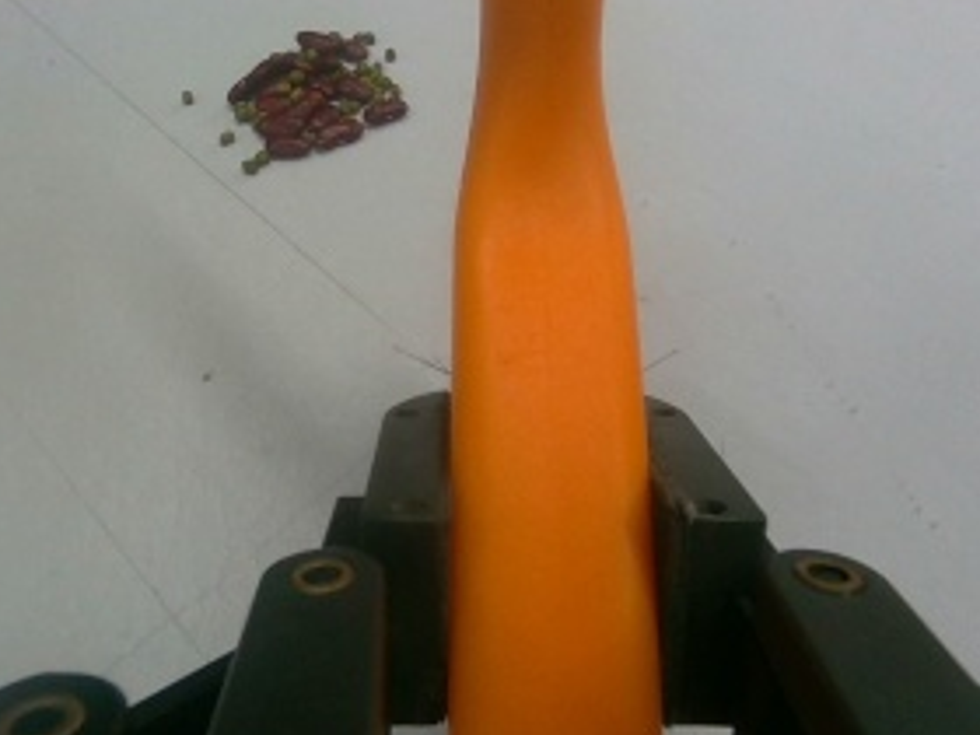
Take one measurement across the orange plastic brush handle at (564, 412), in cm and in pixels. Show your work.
True size ≈ 2.1 cm
Edges: (455, 416), (640, 410)
Apparent size = sqrt((640 - 455)^2 + (416 - 410)^2) = 185 px
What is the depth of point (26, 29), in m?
0.291
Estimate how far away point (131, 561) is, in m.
0.187
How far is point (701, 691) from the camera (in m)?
0.078
